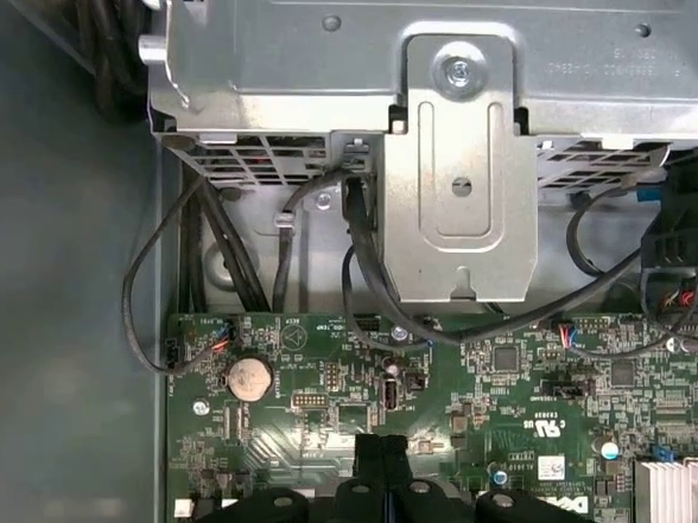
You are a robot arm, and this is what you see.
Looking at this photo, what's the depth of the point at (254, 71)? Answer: ~145 mm
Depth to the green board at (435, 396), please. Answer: ~225 mm
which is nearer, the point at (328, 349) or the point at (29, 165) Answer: the point at (29, 165)
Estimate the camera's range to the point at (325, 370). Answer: ~224 mm
